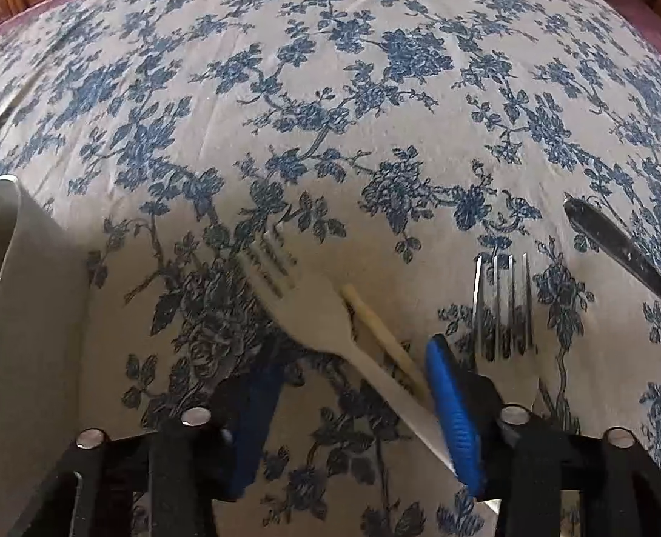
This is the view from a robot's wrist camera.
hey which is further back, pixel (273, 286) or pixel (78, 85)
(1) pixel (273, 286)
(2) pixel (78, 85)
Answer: (2) pixel (78, 85)
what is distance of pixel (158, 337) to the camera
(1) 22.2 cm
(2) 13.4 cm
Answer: (2) 13.4 cm
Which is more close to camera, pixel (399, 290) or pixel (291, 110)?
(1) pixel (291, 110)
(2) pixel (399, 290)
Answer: (2) pixel (399, 290)
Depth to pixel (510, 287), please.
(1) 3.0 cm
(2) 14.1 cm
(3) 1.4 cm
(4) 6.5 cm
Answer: (2) 14.1 cm
